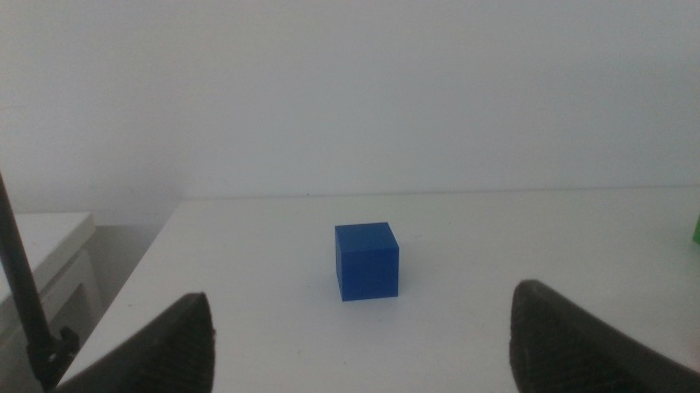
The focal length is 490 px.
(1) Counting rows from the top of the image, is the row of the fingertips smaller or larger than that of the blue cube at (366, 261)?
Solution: larger
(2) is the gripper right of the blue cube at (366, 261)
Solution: no
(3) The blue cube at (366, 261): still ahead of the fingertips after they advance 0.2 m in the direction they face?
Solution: yes
